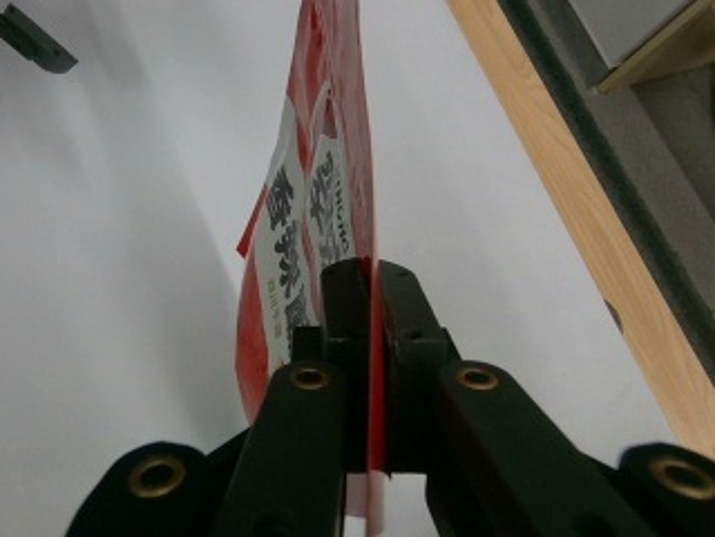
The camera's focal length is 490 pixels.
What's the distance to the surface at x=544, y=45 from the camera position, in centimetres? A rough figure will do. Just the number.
146
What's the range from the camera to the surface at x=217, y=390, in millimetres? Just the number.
305
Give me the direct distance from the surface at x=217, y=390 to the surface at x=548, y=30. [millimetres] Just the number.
1558
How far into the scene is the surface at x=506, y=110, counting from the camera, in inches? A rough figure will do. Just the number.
19
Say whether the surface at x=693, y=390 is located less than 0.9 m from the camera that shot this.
yes
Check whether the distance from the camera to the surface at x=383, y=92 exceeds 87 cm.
no
